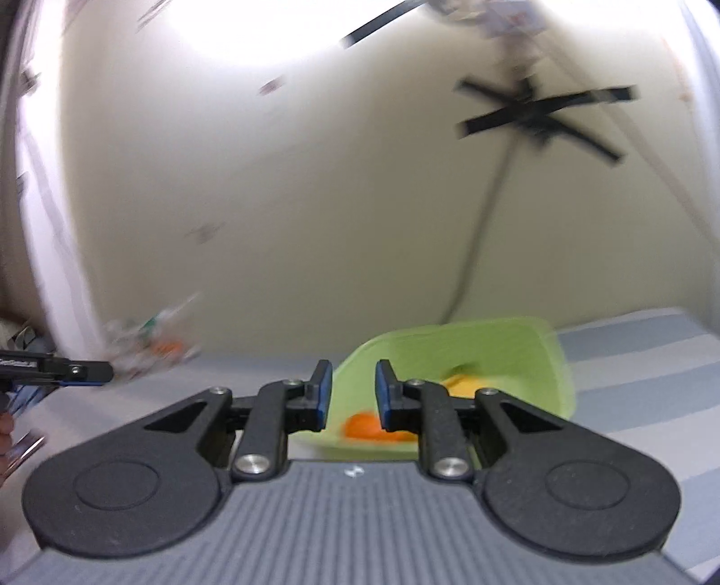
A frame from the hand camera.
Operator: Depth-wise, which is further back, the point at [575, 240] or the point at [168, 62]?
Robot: point at [168, 62]
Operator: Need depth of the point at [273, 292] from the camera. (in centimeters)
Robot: 48.6
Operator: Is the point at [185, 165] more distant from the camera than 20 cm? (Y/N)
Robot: Y
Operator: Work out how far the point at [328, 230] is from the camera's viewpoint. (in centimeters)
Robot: 42.4
